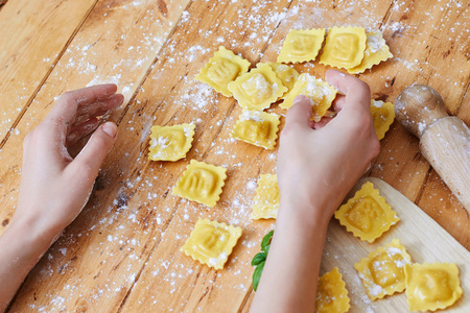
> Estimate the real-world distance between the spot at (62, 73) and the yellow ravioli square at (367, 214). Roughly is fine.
They're about 37 centimeters apart.
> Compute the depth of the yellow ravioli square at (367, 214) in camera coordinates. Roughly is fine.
It's 67 centimeters away.
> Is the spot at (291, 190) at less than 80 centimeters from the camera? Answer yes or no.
yes
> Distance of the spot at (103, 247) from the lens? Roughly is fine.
72 centimeters, roughly.
